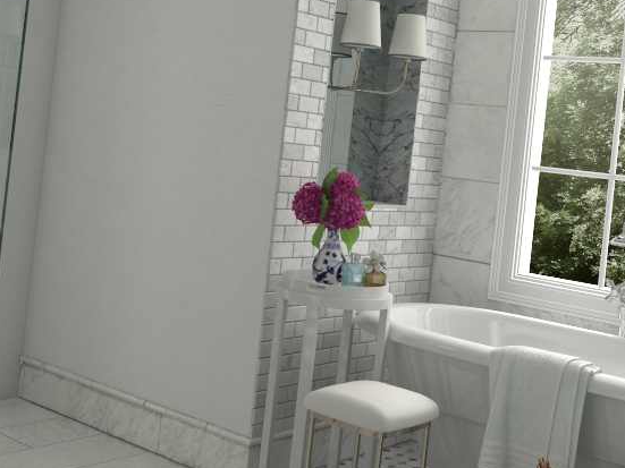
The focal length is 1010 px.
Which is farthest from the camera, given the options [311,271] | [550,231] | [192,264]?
[550,231]

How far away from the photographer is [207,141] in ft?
14.1

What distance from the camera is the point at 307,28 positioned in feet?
13.3

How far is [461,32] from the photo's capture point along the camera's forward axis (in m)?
4.88

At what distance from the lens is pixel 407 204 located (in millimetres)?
4782

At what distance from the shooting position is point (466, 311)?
4.48 metres

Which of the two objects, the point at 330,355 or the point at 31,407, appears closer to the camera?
the point at 330,355

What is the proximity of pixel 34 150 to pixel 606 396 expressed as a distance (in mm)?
3007

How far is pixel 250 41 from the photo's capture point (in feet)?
13.6

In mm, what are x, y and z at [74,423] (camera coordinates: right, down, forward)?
(-1103, 870, 4799)

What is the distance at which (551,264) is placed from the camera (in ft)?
33.2

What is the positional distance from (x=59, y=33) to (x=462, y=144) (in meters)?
2.07

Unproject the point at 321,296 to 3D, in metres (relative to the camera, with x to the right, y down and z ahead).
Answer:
(0.03, 0.22, 3.68)

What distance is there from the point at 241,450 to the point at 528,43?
2.24m

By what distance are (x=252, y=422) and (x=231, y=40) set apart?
5.16 feet

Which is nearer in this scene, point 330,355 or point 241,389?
point 241,389

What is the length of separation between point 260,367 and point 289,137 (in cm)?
93

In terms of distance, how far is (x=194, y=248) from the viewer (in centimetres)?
435

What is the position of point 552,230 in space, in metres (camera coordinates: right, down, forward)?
(2.41, -0.04, 10.10)

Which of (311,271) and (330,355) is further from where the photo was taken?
(330,355)

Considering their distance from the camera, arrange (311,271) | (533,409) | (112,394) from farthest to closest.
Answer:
(112,394) > (311,271) > (533,409)

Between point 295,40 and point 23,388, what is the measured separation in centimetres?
233

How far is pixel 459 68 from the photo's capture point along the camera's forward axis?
4.90m
